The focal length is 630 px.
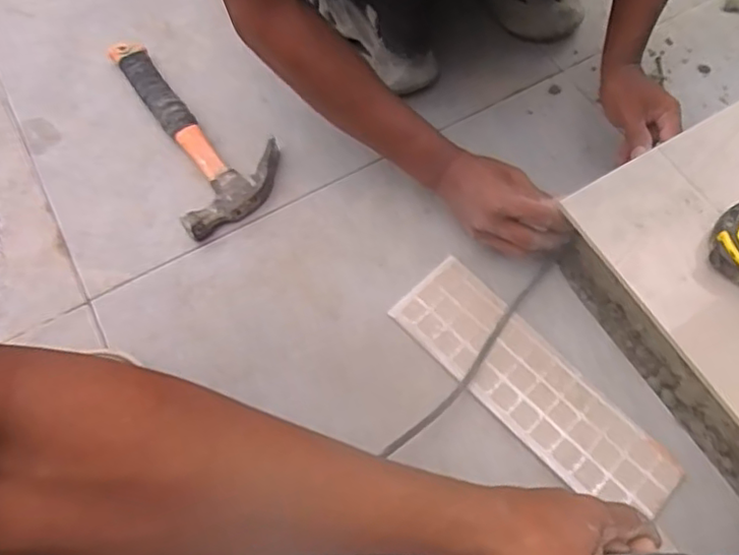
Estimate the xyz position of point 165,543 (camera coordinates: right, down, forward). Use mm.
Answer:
(-84, 111, 285)

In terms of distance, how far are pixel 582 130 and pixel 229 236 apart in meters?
0.42

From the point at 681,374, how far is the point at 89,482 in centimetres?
50.2

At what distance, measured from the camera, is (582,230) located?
55.4 cm

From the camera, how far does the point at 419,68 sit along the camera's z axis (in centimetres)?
70.9

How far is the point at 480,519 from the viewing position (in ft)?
1.10

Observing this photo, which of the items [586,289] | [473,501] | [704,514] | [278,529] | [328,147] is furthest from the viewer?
[328,147]

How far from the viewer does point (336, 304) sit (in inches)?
25.39

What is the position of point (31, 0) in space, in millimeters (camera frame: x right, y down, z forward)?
(-437, -362, 849)

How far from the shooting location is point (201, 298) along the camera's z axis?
66.4 centimetres

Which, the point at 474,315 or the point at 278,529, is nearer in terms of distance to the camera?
the point at 278,529

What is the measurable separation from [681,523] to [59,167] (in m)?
0.72

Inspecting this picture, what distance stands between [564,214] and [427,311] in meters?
0.16

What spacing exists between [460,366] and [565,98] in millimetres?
366

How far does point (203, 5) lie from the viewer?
2.742 ft

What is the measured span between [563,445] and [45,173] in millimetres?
612

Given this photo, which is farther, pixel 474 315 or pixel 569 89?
pixel 569 89

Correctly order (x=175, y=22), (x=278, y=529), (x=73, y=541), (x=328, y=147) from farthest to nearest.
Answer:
(x=175, y=22) > (x=328, y=147) > (x=278, y=529) > (x=73, y=541)

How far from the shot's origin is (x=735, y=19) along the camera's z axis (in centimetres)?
77.4

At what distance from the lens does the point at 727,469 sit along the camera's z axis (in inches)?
21.51

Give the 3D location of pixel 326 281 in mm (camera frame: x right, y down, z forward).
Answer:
(-42, 2, 657)

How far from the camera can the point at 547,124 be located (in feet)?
2.38

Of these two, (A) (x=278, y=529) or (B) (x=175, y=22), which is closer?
(A) (x=278, y=529)
